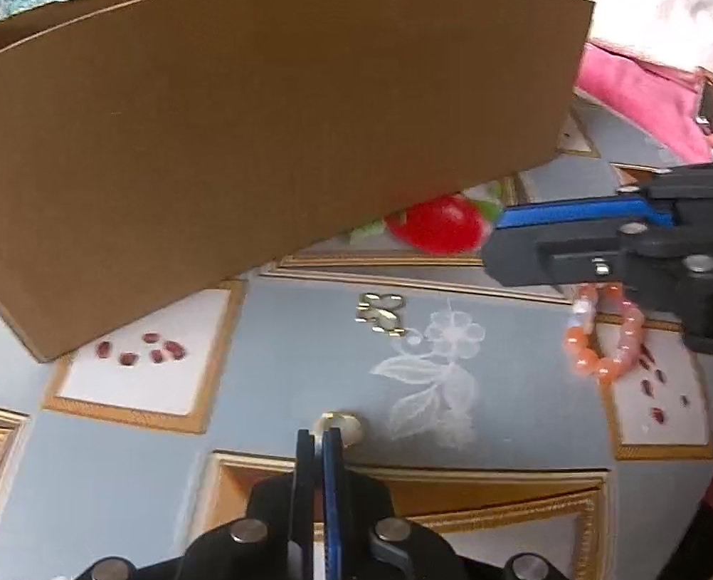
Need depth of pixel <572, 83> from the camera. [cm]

21.0 centimeters

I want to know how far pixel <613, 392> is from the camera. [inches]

5.7 inches

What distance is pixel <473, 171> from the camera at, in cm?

21.7 centimeters

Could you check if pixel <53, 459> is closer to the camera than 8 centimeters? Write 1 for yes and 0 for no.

0

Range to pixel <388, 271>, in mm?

180 millimeters

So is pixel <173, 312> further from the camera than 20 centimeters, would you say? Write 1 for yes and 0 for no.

0

